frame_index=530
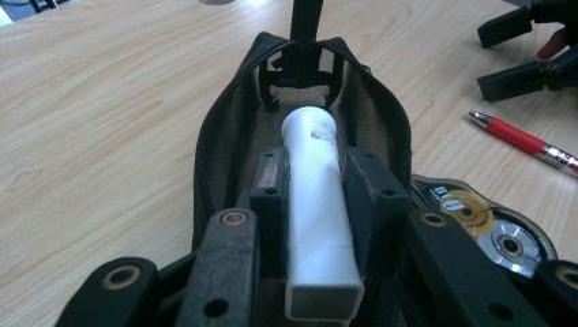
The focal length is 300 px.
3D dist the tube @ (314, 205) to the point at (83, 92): 9.4 inches
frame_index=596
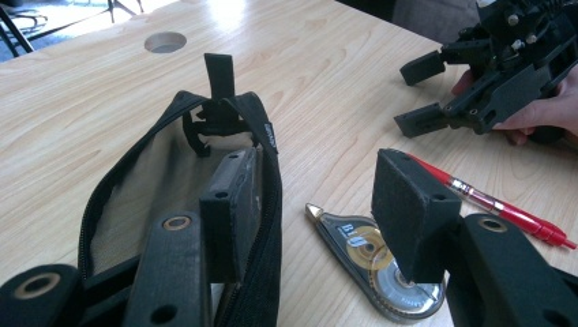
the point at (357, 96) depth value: 12.3 inches
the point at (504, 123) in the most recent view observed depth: 9.3 inches
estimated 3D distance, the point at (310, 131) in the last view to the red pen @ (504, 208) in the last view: 6.5 inches
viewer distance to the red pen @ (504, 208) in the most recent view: 8.8 inches
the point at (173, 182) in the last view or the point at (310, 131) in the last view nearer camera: the point at (173, 182) in the last view
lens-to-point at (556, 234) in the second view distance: 8.4 inches
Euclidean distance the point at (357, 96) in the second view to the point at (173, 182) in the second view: 7.9 inches
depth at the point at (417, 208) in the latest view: 3.1 inches
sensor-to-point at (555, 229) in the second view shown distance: 8.4 inches
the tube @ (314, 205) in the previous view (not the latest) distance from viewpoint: 3.7 inches
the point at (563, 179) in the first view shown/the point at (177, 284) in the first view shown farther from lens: the point at (563, 179) in the first view shown
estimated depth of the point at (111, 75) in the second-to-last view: 9.9 inches
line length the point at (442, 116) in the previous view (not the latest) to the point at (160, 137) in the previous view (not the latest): 8.7 inches
